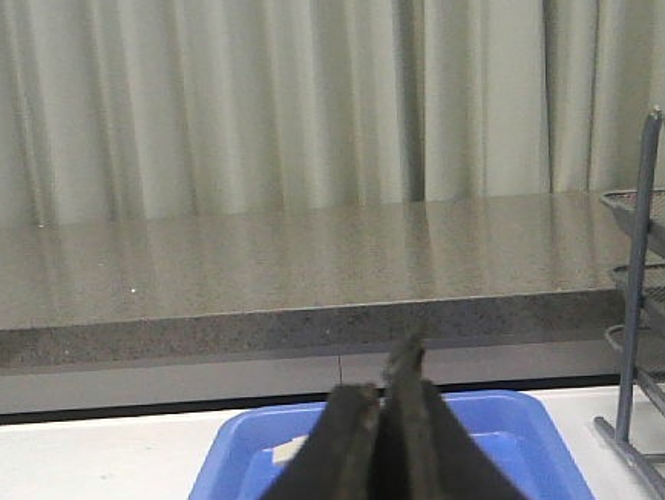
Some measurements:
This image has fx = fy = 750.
<question>How far are pixel (31,83) and pixel (91,77) from each other, in centimetres? Return JSON.</question>
<answer>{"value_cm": 9.4}</answer>
<question>How far are pixel (294,312) and pixel (195,470) from each other, in centimetres? Return JSON.</question>
<answer>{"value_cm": 16.4}</answer>
<question>How far are pixel (337,344) and pixel (20,379) from each other, in centimetres? Return JSON.</question>
<answer>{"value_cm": 30.3}</answer>
<question>Could you figure out which of pixel (337,344) and pixel (31,83) is farther away? Return JSON.</question>
<answer>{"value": "pixel (31,83)"}</answer>
